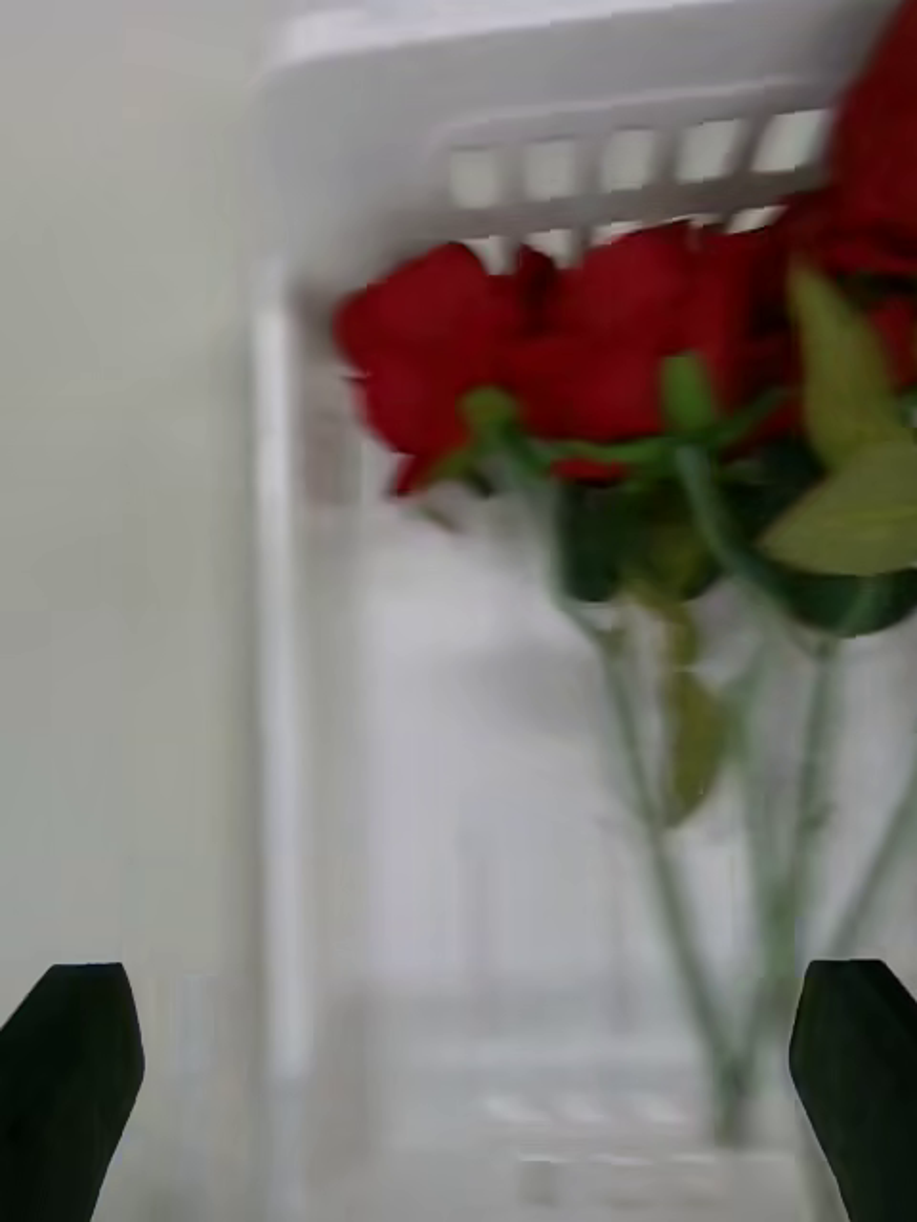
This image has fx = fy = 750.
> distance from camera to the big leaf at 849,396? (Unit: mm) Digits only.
201
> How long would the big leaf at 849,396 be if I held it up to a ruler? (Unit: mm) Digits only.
52
